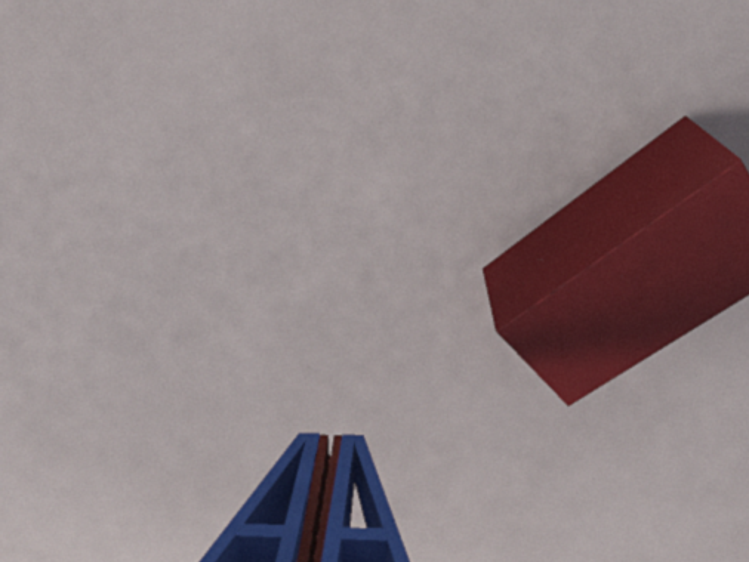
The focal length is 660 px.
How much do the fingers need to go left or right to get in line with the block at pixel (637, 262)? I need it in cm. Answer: Probably 5.9 cm right.
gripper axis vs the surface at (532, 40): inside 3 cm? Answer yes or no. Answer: No
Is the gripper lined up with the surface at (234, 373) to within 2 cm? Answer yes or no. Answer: No
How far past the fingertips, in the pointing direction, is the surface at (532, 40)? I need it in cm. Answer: Roughly 5.6 cm.
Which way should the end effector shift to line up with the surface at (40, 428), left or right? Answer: Left for the surface at (40, 428).
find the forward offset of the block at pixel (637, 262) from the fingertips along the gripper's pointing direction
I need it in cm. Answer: About 2.7 cm.
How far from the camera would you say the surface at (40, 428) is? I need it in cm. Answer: 18.9 cm from the camera.
